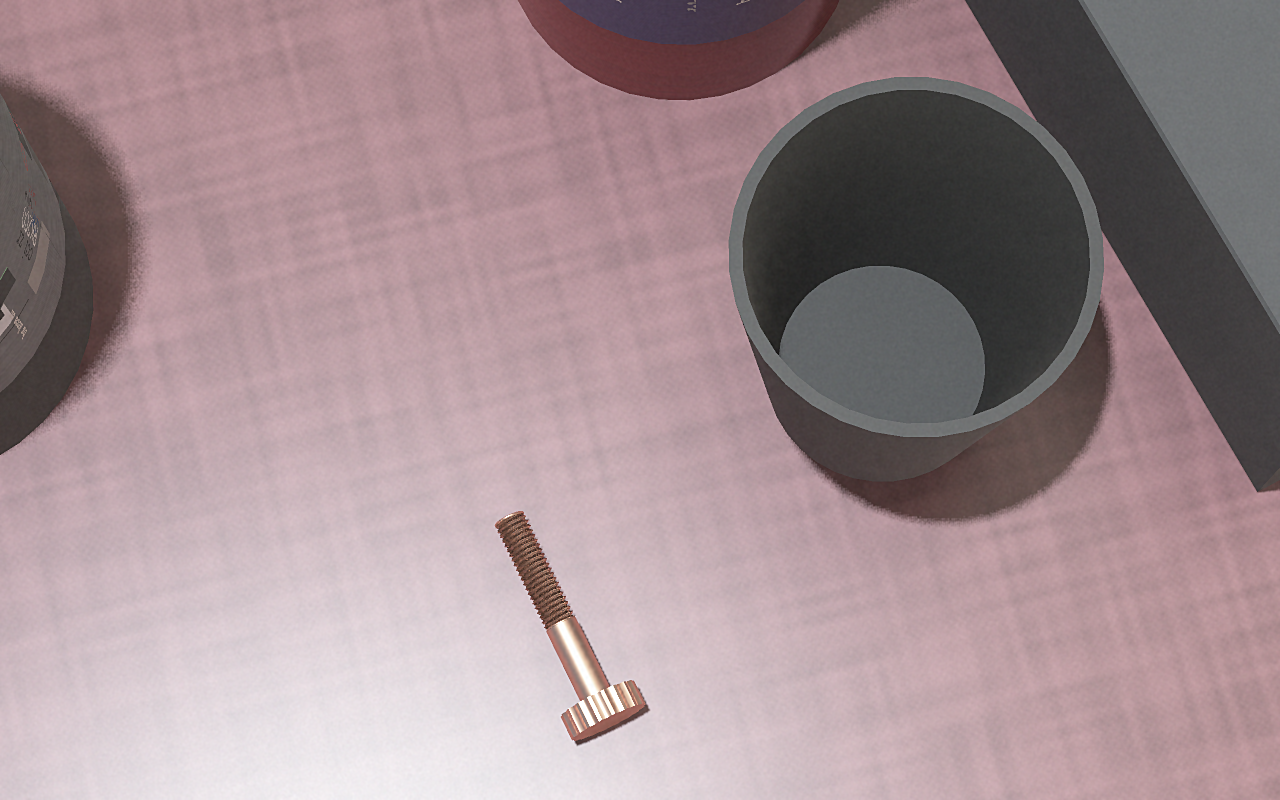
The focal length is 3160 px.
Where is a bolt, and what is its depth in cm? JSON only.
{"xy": [567, 638], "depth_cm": 74.0}
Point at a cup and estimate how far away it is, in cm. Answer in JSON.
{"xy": [911, 271], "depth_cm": 77.1}
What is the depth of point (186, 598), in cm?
75.5
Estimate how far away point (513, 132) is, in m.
0.783
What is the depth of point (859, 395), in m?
0.763
